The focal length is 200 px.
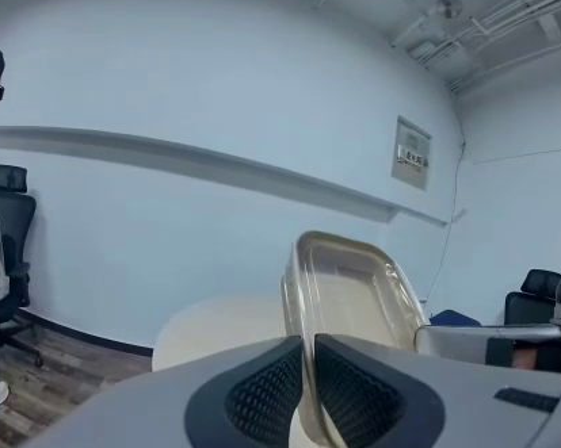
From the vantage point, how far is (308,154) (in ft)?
4.164

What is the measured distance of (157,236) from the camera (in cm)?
120.4

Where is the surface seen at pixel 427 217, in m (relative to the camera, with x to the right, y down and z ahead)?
(1.321, -0.080, 1.578)

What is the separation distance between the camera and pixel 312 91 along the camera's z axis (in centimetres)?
125.6

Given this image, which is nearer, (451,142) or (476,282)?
(476,282)

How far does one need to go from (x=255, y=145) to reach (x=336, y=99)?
2.255 feet

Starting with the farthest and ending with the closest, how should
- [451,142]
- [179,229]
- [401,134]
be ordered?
[451,142], [401,134], [179,229]

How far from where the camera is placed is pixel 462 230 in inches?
58.73

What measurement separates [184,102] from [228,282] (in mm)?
1149

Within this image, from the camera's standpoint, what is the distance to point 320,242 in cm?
16.6

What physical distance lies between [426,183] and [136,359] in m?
2.724

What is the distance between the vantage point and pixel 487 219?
130.0cm

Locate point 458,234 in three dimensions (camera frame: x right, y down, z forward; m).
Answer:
(1.673, 0.078, 1.517)

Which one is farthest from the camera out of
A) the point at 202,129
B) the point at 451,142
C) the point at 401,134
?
the point at 451,142

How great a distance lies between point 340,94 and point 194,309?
1581 millimetres

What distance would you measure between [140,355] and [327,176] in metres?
1.856

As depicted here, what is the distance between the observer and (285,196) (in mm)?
1387

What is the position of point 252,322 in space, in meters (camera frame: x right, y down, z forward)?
(-0.107, 0.360, 0.698)

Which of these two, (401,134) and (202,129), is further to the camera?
(401,134)

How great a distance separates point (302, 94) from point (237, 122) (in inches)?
18.90

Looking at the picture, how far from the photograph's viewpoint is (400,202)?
1461mm

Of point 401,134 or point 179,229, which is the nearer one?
point 179,229

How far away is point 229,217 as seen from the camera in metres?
1.306
